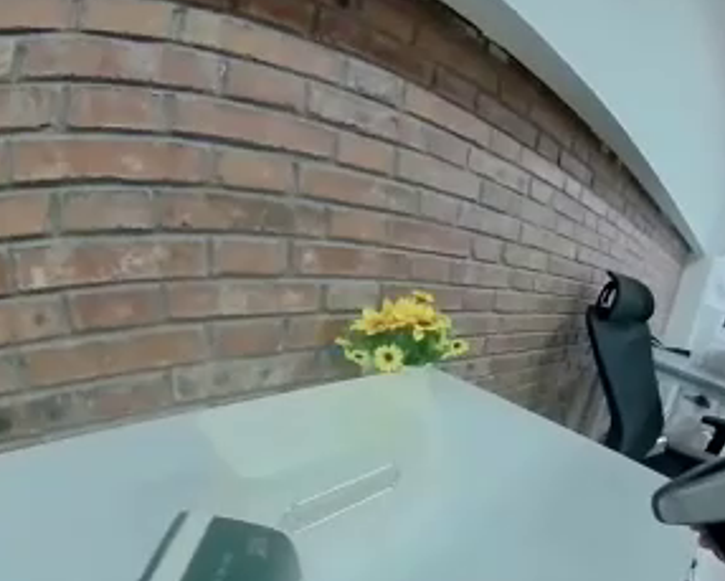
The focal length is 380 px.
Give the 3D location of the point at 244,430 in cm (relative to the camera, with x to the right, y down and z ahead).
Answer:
(-9.9, 10.8, 29.6)

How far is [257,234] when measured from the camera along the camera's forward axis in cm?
55.7

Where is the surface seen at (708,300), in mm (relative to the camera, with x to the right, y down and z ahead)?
(2541, -113, 2234)

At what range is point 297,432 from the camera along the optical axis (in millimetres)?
302

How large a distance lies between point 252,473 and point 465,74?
30.63 inches

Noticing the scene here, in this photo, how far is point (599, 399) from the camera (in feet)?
5.497

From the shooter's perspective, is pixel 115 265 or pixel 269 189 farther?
pixel 269 189

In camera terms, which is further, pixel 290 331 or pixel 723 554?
pixel 290 331

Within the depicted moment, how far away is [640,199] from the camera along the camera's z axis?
1421 millimetres

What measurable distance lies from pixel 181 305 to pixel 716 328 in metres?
1.896

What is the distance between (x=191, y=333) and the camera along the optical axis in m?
0.518

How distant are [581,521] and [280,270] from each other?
1.721ft

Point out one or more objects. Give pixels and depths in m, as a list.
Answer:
- office chair (624,338): 1.137 m
- pack (216,579): 0.161 m

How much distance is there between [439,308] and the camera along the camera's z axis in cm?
80.7

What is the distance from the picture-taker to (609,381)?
3.260ft

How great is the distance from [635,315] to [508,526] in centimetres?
119.5

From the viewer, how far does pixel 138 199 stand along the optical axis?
1.509ft

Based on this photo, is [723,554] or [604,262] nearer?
[723,554]
